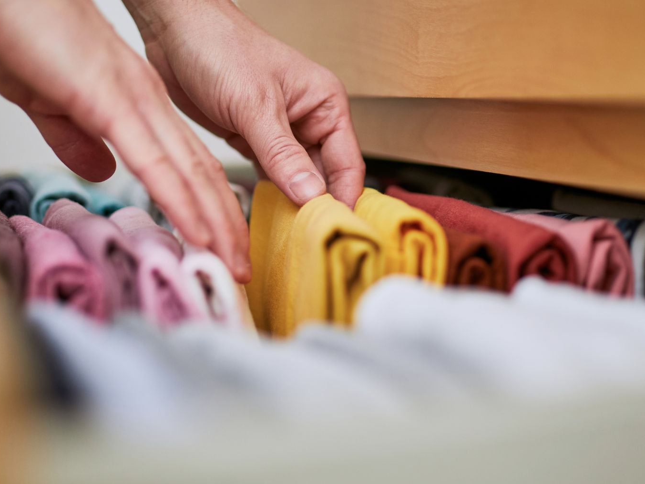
how wide would u say the pink folded cloth at (593, 252) is
In centimeters, please. Number only.
4.4
Ranking the folded yellow cloth at (307, 261) and the teal folded garment at (53, 190) by distance from the camera, which comes out farther?
teal folded garment
How wide must the gripper open to fit around the teal folded garment at (53, 190)? In centimeters, please. Number only.
5.0
i need the depth for the red folded cloth at (502, 237)
In centimeters, please. Number only.
55.0
Give me the direct distance from the teal folded garment at (53, 190) to the folded yellow cloth at (307, 261). In centimeters, please. Number only.
39.9
